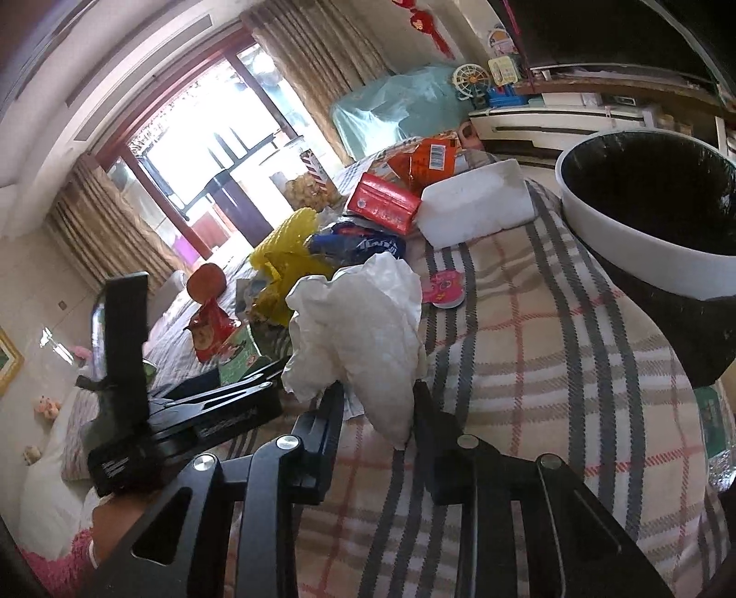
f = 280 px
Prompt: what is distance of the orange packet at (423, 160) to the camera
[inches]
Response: 9.8

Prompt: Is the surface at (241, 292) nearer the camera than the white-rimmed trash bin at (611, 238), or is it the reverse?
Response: white-rimmed trash bin at (611, 238)

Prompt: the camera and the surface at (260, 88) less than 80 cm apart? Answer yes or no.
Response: No

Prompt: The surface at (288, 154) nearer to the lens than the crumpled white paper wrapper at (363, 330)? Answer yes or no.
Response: No

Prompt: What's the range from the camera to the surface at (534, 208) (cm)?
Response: 15.7

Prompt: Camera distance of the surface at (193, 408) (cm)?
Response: 13.0

